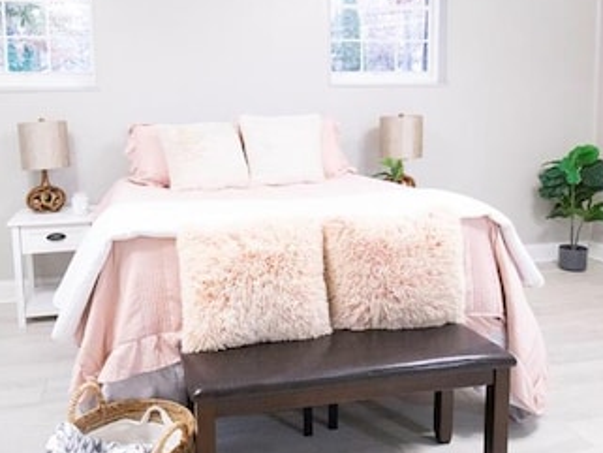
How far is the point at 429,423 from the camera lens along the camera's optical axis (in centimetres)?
218

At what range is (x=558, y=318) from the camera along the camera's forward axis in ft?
10.6

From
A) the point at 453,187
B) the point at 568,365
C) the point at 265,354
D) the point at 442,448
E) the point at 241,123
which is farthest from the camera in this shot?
the point at 453,187

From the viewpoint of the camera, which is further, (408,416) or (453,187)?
(453,187)

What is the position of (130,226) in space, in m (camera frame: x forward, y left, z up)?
(1.81, 0.54, 0.00)

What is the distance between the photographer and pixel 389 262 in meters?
1.79

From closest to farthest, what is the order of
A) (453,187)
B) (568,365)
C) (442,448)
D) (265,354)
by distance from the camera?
(265,354) < (442,448) < (568,365) < (453,187)

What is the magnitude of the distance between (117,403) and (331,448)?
28.9 inches

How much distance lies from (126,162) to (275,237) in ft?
7.10

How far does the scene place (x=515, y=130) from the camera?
4314 millimetres

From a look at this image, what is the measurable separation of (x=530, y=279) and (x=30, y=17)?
3.16 meters

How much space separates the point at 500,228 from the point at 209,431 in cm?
123

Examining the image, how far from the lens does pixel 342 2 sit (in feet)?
13.1

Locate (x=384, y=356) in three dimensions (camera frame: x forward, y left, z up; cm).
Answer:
(162, -22, -35)

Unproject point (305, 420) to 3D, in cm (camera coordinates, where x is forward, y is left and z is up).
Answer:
(208, -1, -67)

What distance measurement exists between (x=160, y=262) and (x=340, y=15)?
2.78 meters

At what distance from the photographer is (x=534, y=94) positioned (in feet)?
14.1

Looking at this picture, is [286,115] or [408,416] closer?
[408,416]

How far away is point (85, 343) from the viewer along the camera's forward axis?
180 centimetres

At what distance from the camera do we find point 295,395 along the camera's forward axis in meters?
1.51

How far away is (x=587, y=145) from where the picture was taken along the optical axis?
4324 millimetres

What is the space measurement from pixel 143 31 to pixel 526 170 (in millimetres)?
2878

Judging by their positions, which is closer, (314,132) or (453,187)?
(314,132)
